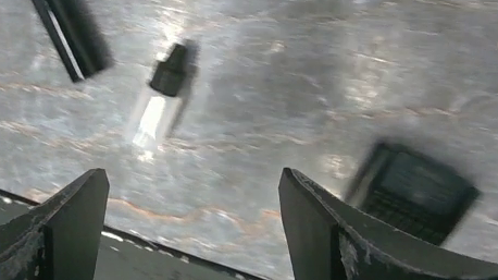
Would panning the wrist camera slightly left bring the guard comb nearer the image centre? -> no
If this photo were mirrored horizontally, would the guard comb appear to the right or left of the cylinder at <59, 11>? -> left
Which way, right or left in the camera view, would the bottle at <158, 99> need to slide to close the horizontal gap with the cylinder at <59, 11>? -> left
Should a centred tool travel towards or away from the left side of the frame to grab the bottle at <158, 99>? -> towards
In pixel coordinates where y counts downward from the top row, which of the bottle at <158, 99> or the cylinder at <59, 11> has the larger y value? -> the bottle
